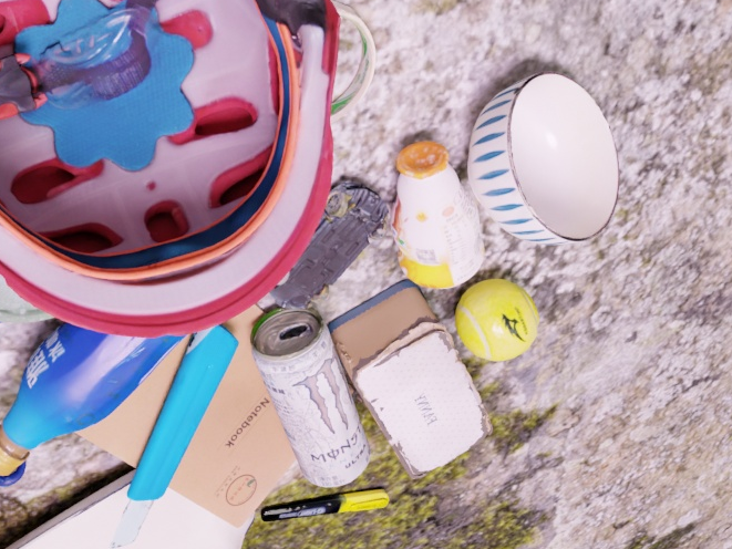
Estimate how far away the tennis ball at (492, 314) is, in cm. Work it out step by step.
Opposite edges: (454, 318), (539, 318)
True size across the line of sight ≈ 6.7 cm
Size in pixels = 539 - 454 = 85 px
Focal length ≈ 1020 px
Depth = focal length · true size / size in pixels = 1020 · 6.7 / 85 = 80.4 cm
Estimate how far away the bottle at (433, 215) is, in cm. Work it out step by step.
Opposite edges: (421, 141), (449, 288)
True size across the line of sight ≈ 10.5 cm
Size in pixels = √((449 - 421)² + (288 - 141)²) = 150 px
Depth = focal length · true size / size in pixels = 1020 · 10.5 / 150 = 71.4 cm
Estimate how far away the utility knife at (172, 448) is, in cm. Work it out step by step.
Opposite edges: (223, 325), (119, 547)
True size across the line of sight ≈ 17.5 cm
Size in pixels = √((223 - 119)² + (547 - 325)²) = 245 px
Depth = focal length · true size / size in pixels = 1020 · 17.5 / 245 = 72.9 cm
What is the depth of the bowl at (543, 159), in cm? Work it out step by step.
Opposite edges: (545, 72), (545, 244)
True size across the line of sight ≈ 11.8 cm
Size in pixels = 244 - 72 = 172 px
Depth = focal length · true size / size in pixels = 1020 · 11.8 / 172 = 70.0 cm
